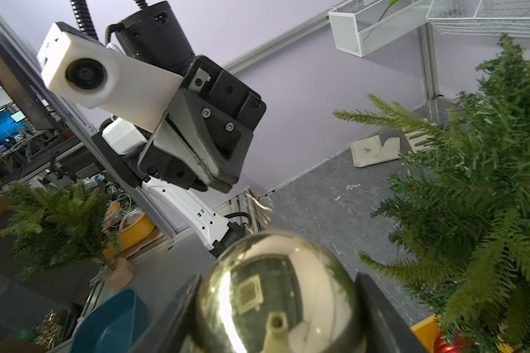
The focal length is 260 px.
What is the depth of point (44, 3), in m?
0.575
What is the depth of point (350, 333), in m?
0.068
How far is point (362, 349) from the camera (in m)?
0.068
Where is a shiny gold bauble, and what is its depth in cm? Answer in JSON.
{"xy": [279, 318], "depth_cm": 6.6}
